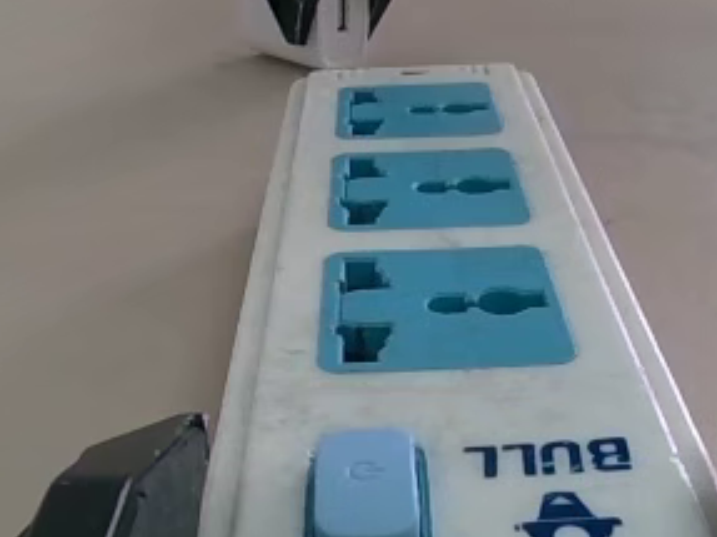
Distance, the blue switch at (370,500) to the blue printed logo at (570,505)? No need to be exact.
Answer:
0.02 metres.
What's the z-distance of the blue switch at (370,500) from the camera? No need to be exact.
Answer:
0.10 metres.
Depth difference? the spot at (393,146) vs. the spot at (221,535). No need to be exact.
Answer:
0.10 metres.
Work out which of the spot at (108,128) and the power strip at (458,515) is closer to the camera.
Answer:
The power strip at (458,515).
